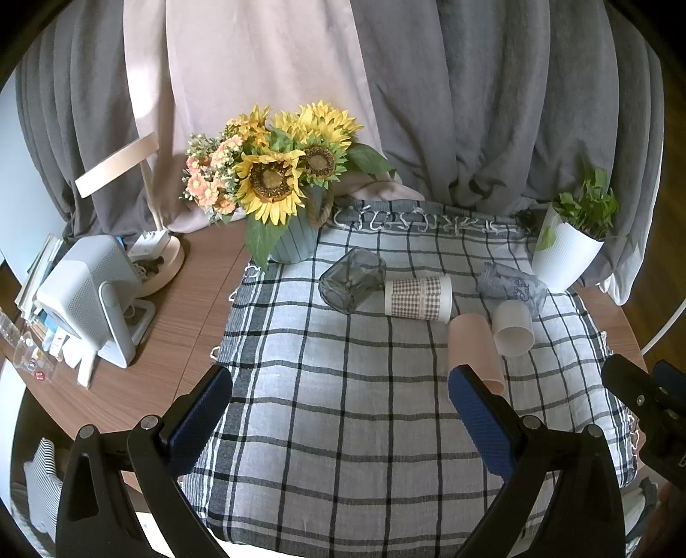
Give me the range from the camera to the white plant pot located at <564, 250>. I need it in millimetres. 349 millimetres
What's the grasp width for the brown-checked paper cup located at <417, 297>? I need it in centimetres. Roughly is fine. 6 centimetres
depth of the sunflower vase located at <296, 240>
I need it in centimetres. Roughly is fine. 43 centimetres
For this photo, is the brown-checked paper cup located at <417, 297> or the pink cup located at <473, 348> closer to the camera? The pink cup
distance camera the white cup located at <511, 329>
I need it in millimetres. 304 millimetres
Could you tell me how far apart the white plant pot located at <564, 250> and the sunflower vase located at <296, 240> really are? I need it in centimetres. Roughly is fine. 49 centimetres
